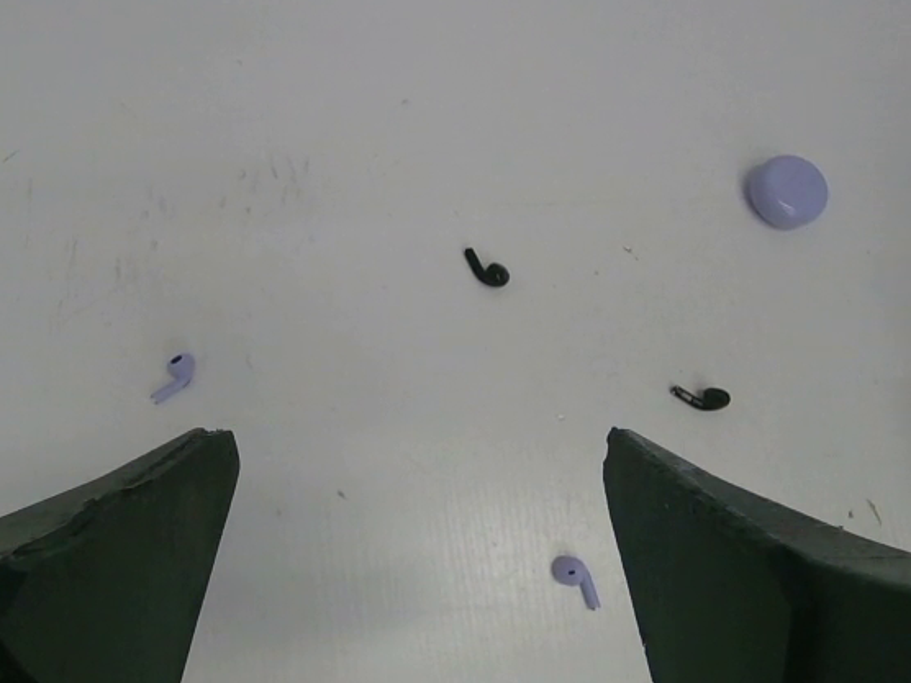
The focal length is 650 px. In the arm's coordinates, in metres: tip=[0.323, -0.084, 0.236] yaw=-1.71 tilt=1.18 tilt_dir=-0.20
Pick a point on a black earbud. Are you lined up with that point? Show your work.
Black earbud: pixel (495, 275)
Going straight down, the gripper lands at: (370, 512)
Error right in the picture ≈ 0.073 m
Error up in the picture ≈ 0.142 m
Picture right, in the arm's axes = (cos(yaw), sin(yaw)) = (cos(-1.71), sin(-1.71)) = (-0.139, -0.990)
Picture up, in the arm's axes = (-sin(yaw), cos(yaw)) = (0.990, -0.139)
Move = error right × picture right + error up × picture up = 0.073 × (-0.139, -0.990) + 0.142 × (0.990, -0.139) = (0.130, -0.092) m
New position = tip + move = (0.323, -0.084) + (0.130, -0.092) = (0.453, -0.176) m
Distance to move = √(0.130² + (-0.092)²) = 0.159 m
Lined up (within 0.02 m)? 0.159 ≥ 0.02, so no
